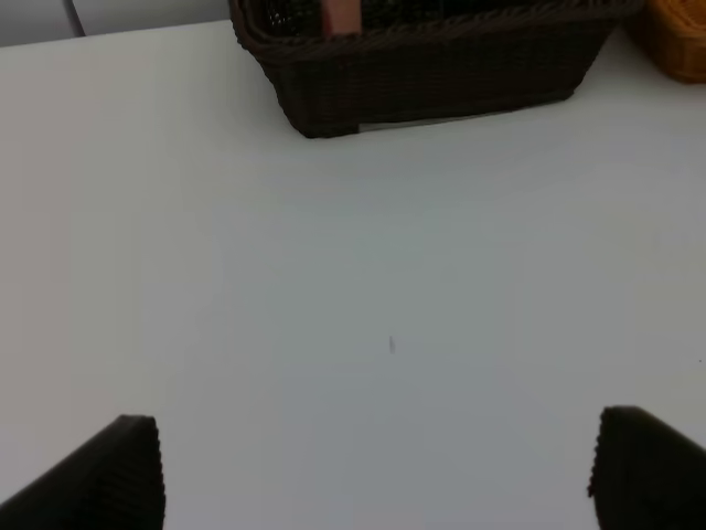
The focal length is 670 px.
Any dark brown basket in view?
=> Yep.
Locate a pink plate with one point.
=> This image doesn't seem to have a pink plate in it.
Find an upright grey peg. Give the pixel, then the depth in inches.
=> I can't tell, because I don't see any upright grey peg.
